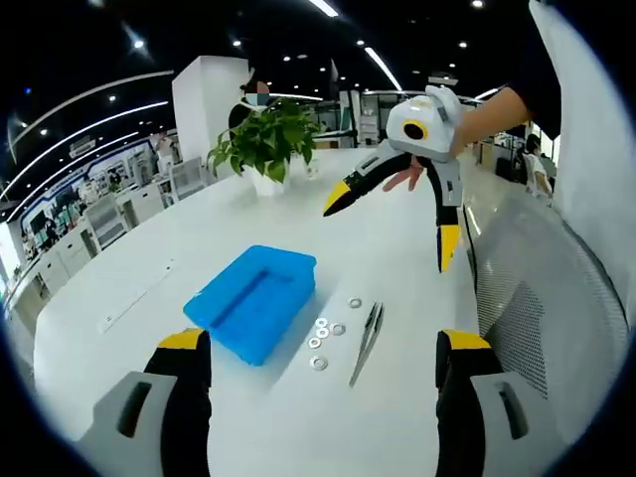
The distance between the camera and the surface at (373, 244) comes out to 401 mm.
Between the surface at (423, 364) and the surface at (297, 171), the greater distance from the camera belongs to the surface at (297, 171).
In this image, the depth of the surface at (196, 165) is roughly 2215 mm.
Seen from the camera, the surface at (303, 59) lies at a depth of 3174 mm.
Seen from the camera, the surface at (353, 300) lies at a depth of 287 mm.
Relative to the camera, the surface at (213, 122) sits at a depth of 2513 mm.
